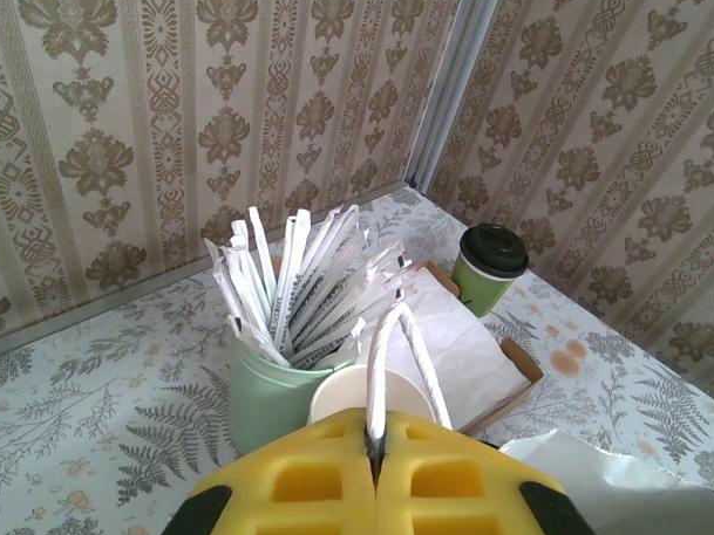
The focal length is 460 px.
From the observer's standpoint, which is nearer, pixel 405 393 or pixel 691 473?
pixel 405 393

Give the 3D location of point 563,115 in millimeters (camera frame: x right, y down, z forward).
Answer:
(312, -231, 680)

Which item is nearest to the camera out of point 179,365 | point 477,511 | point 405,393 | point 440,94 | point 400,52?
point 477,511

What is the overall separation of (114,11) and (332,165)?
0.38 m

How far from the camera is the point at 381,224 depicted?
74.6 cm

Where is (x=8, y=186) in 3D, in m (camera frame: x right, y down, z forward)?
(-0.305, -0.071, 0.402)

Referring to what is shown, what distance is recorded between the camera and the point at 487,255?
1.787 ft

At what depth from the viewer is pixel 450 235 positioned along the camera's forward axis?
76.5 cm

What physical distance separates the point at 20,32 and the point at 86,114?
7.8cm

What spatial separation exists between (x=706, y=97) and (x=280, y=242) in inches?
22.99

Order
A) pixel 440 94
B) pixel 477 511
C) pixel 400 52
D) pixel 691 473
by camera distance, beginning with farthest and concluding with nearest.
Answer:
pixel 440 94, pixel 400 52, pixel 691 473, pixel 477 511

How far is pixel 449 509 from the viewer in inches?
2.28

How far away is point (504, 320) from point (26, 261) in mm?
574

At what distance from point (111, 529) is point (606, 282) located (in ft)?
2.38

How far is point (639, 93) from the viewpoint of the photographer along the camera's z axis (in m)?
0.60

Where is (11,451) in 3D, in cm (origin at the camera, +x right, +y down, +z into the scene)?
(-29.4, 15.7, 39.1)

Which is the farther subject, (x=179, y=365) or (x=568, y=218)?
(x=568, y=218)

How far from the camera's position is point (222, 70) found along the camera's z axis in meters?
0.48

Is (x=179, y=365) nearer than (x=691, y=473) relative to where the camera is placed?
Yes

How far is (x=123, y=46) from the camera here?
0.40 metres

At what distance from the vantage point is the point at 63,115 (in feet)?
1.31

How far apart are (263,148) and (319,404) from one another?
38.3cm

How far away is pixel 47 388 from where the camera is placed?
0.44 meters
